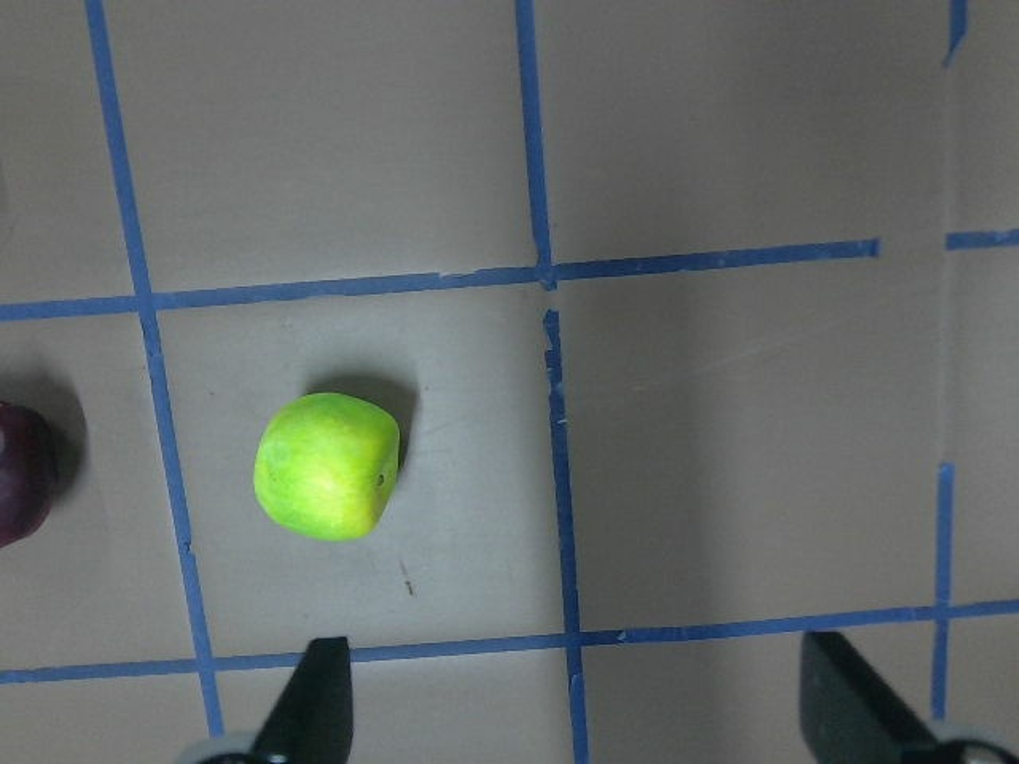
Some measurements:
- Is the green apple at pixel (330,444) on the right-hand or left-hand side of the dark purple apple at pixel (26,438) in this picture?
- right
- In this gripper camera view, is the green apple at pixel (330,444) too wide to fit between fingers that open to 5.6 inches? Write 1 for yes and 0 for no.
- 0
